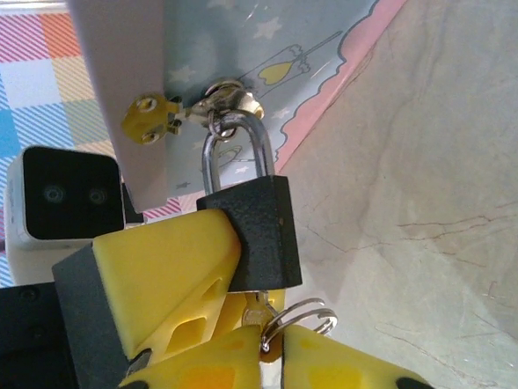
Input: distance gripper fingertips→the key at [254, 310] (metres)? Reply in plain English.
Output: Measured from the fingertips, the key at [254, 310] is 0.010m away.
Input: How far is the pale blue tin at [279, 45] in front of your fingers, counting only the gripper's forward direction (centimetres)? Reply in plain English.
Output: To be level with the pale blue tin at [279, 45], the gripper must still advance 3.1cm.
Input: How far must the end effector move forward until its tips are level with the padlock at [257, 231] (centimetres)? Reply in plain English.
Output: Measured along the approach axis, the fingertips are short of the padlock at [257, 231] by 0.9cm.
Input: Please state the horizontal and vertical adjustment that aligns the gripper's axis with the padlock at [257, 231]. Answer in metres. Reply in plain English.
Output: The sideways and vertical offset from the gripper's axis to the padlock at [257, 231] is 0.004m to the left and 0.030m up.
